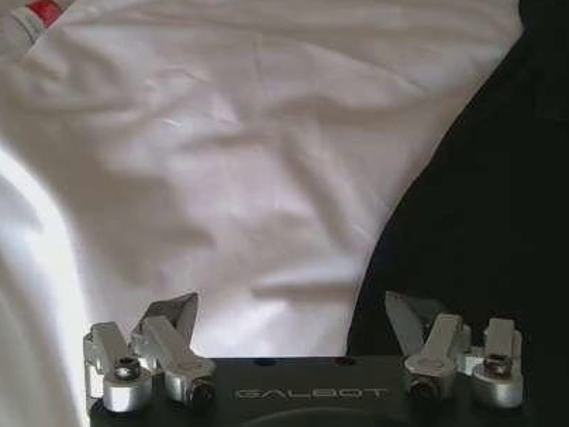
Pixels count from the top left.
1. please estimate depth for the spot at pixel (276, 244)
13.1 inches
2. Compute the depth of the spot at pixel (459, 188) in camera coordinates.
14.5 inches
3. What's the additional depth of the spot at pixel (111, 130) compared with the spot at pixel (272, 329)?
2.8 inches
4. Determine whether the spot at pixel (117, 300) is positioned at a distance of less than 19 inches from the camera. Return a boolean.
true
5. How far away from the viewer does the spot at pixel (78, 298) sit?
11.5 inches
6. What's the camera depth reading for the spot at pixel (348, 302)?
12.2 inches
